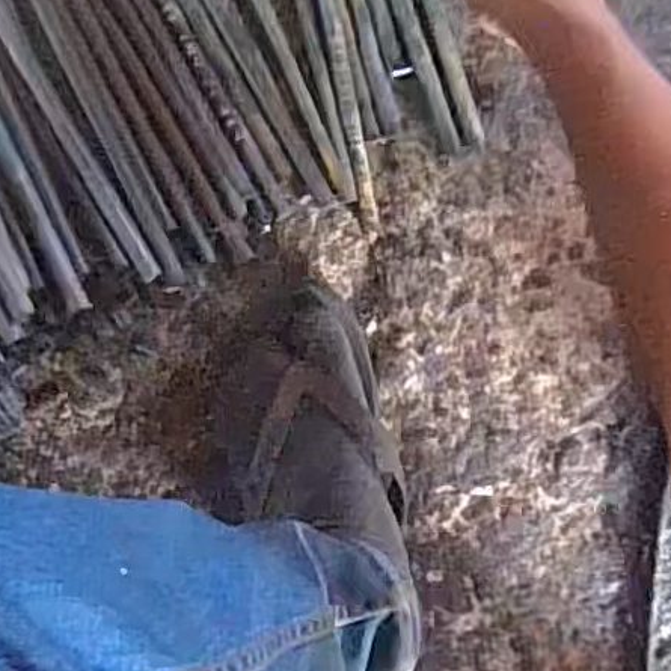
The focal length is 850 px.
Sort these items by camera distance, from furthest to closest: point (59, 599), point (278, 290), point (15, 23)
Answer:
point (278, 290) → point (15, 23) → point (59, 599)

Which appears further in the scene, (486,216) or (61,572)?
(486,216)

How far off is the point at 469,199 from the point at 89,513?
341 mm

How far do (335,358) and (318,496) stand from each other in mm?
85

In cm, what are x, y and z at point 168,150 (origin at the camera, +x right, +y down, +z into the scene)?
(-9.7, -10.7, 49.1)

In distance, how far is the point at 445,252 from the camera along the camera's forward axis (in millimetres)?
551

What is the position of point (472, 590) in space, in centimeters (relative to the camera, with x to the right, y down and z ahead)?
(9.3, 17.2, 57.6)

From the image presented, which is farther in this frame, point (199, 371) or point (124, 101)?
point (199, 371)

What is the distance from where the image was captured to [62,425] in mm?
562

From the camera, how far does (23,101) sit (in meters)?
0.459

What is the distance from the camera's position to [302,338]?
1.739 feet

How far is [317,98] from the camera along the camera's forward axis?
53.2cm

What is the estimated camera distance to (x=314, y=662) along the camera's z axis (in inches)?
15.14

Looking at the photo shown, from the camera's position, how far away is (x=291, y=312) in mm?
538

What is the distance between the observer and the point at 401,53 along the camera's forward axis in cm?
52.9

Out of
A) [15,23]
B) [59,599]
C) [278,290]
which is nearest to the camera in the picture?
[59,599]

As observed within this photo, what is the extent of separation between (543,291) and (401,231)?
10.0 centimetres

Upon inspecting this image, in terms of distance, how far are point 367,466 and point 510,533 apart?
0.126m

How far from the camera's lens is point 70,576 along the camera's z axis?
249mm

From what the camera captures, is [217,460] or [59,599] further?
[217,460]

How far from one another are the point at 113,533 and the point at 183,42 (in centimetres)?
32.0

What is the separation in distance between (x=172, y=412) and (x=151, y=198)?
153 mm

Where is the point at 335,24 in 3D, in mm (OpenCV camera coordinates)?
(0, -190, 520)
